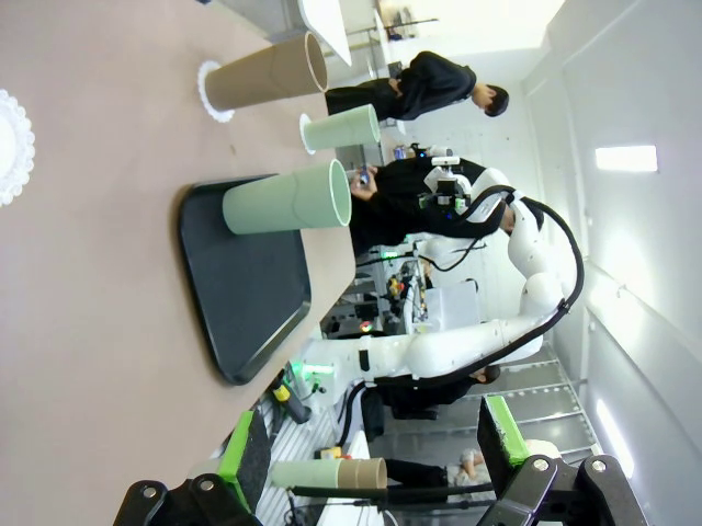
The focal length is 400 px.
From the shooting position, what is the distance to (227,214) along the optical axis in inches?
20.28

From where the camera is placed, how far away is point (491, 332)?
0.937 m

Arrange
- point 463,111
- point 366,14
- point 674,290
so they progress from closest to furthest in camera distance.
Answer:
point 674,290 < point 366,14 < point 463,111

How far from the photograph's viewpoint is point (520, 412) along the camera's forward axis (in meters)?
3.836

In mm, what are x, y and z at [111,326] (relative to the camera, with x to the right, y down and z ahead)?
(-215, 50, 315)

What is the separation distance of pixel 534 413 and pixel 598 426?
2.401 feet

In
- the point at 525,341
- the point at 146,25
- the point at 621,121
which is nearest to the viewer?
the point at 146,25

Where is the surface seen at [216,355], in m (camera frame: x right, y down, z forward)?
(-0.157, 0.101, 0.449)

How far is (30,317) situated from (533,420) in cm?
435.2

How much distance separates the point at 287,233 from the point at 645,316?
117.97 inches

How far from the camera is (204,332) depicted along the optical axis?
45.3 cm

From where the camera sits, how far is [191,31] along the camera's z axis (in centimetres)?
45.9

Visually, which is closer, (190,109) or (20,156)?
(20,156)

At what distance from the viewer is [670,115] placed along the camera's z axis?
1.819 metres

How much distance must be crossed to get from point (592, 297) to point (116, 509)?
4.144 metres

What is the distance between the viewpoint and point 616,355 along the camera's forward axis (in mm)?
2979

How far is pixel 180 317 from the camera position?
0.416m

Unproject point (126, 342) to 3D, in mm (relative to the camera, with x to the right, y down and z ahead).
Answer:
(-209, 68, 332)

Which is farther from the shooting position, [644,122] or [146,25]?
[644,122]

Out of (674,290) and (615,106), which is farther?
(615,106)

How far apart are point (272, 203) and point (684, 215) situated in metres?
2.634

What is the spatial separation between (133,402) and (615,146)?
137.57 inches

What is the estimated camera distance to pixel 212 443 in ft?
1.404
